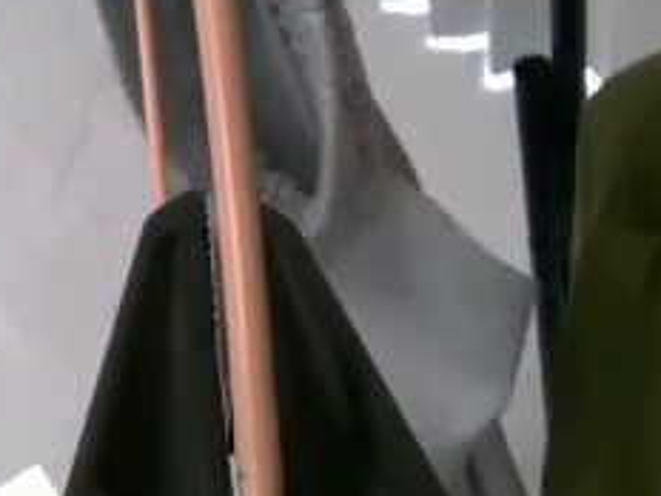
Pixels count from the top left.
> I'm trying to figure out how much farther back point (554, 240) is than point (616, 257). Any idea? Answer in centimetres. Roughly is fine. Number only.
29
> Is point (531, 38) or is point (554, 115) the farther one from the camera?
point (531, 38)
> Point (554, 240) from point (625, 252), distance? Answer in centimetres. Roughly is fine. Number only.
29
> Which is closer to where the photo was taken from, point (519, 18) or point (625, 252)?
point (625, 252)
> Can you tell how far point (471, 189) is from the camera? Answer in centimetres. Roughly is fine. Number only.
154
